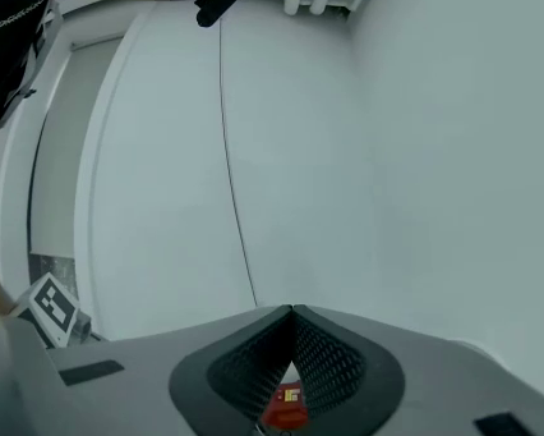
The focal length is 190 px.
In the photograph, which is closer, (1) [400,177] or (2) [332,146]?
(1) [400,177]

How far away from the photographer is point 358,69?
981 millimetres

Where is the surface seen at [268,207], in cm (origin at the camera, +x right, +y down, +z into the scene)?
(-1.5, -4.5, 85.4)

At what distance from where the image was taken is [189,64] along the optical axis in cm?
86.2

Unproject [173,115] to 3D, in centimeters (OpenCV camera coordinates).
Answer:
(-48.9, -48.3, 83.3)

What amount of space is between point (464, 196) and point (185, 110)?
122.8cm

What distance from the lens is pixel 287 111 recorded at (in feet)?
2.97

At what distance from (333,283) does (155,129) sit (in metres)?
1.12

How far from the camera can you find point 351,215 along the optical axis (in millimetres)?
900

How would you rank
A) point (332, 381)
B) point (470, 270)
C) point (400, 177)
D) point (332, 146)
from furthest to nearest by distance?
point (332, 146), point (400, 177), point (470, 270), point (332, 381)

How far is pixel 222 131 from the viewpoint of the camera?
33.73 inches

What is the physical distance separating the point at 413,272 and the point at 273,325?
2.934 feet

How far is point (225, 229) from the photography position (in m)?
0.82

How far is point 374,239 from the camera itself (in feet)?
2.98

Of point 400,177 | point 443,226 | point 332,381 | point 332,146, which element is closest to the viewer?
point 332,381

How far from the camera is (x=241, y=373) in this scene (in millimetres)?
70

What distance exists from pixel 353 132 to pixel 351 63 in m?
0.56

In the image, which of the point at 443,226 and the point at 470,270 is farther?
the point at 443,226

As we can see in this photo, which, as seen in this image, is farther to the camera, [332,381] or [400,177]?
[400,177]

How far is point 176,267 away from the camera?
78.5cm

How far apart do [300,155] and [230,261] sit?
0.58 meters

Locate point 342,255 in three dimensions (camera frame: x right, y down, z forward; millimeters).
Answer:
(336, 181, 879)

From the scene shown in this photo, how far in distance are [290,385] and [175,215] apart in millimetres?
854
